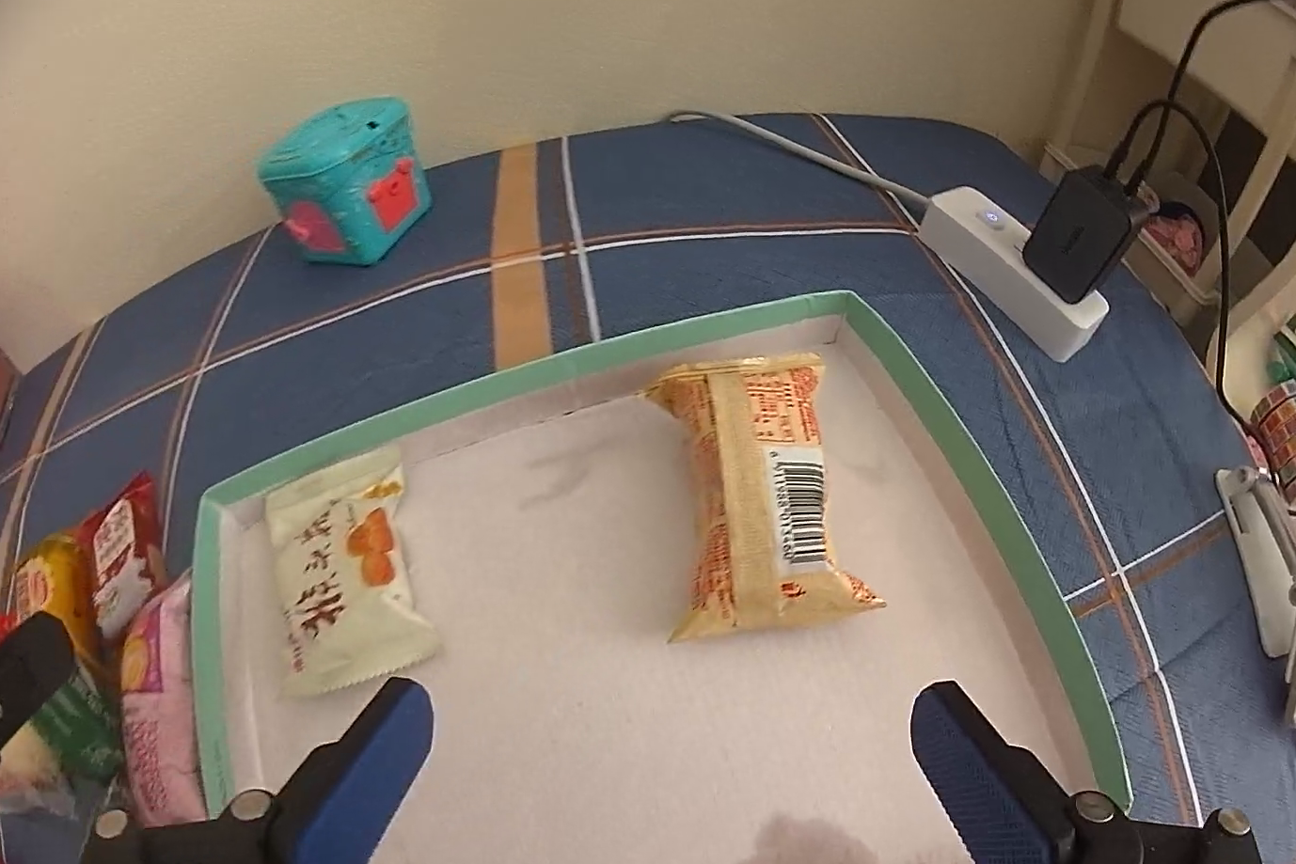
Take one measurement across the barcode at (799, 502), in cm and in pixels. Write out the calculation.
True size ≈ 3.2 cm
Opposite edges: (798, 461), (803, 565)
Apparent size = √((803 − 798)² + (565 − 461)²) = 104 px
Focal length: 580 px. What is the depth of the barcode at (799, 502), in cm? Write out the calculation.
Depth = focal length × true size / apparent size = 580 × 3.2 / 104 = 17.8 cm
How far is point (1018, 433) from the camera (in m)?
0.230
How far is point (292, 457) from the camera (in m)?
0.196
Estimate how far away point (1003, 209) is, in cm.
32.2
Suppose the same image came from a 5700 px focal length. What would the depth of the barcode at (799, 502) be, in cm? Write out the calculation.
Depth = focal length × true size / apparent size = 5700 × 3.2 / 104 = 175.4 cm
